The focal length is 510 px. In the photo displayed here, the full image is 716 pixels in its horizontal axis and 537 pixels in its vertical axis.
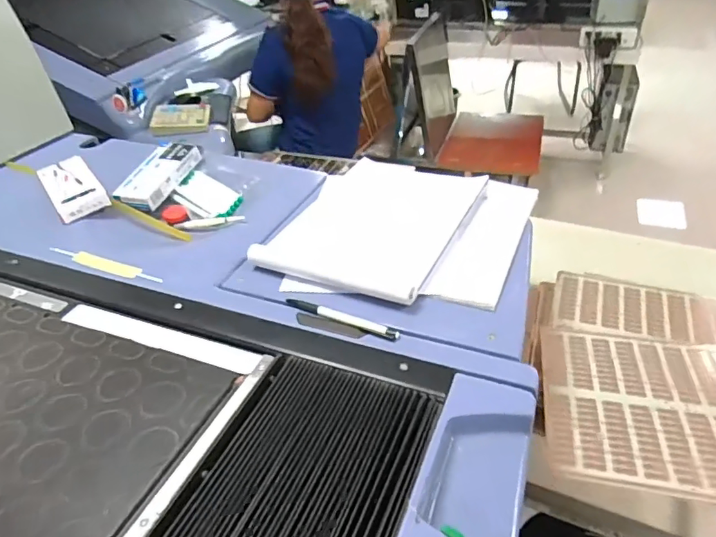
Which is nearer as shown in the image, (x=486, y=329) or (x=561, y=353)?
(x=486, y=329)

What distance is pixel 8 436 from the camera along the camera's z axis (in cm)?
46.7

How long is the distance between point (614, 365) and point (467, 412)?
0.321m

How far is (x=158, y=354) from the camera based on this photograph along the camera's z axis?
1.788 ft

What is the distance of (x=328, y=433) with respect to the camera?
0.452 meters

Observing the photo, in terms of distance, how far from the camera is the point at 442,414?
448mm

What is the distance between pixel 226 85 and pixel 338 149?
45.4 centimetres

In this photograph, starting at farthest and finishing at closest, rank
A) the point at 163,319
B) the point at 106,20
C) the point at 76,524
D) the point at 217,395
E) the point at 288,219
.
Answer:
the point at 106,20, the point at 288,219, the point at 163,319, the point at 217,395, the point at 76,524

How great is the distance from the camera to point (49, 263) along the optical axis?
0.692m

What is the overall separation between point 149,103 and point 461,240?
1286mm

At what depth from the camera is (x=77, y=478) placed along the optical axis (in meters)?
0.432

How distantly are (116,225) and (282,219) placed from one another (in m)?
0.252

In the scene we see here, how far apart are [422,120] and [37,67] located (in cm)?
143.4

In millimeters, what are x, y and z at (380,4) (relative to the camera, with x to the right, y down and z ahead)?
(110, -1236, 2365)

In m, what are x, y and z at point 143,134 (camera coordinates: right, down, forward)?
(-0.639, -0.402, 1.539)

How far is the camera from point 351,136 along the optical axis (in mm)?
1802

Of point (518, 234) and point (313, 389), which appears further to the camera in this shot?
point (518, 234)

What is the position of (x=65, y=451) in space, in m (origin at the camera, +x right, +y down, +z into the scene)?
(-0.253, 0.159, 0.449)

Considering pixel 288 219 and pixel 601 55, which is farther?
pixel 601 55

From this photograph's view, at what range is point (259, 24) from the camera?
2.286 m

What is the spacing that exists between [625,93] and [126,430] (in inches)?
101.05

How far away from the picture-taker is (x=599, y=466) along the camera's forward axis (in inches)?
21.01

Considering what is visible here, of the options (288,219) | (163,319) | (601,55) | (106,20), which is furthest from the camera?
(601,55)
